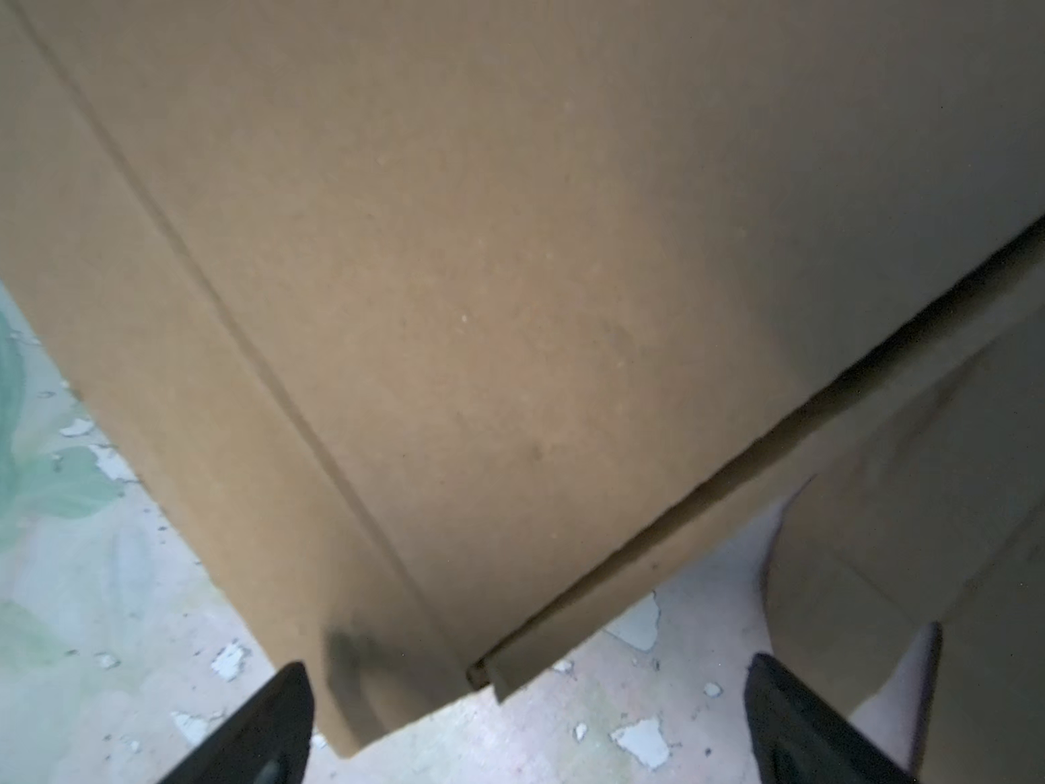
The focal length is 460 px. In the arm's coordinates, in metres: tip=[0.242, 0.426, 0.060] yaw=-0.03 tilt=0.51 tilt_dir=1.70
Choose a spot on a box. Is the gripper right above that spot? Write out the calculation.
Box: at (424, 280)
Spot straight below the gripper: (516, 683)
Offset right in the picture: about -0.014 m
Offset up in the picture: about 0.074 m
Picture right, in the arm's axes = (cos(yaw), sin(yaw)) = (cos(-0.03), sin(-0.03)) = (1.000, -0.030)
Picture up, in the arm's axes = (-sin(yaw), cos(yaw)) = (0.030, 1.000)
Move = offset right * picture right + offset up * picture up = -0.014 * (1.000, -0.030) + 0.074 * (0.030, 1.000) = (-0.012, 0.074) m
Goal = tip + move = (0.242, 0.426) + (-0.012, 0.074) = (0.230, 0.500) m
Length of the move = sqrt((-0.012)^2 + 0.074^2) = 0.075 m
Lined up (within 0.02 m)? 0.075 >= 0.02, so no
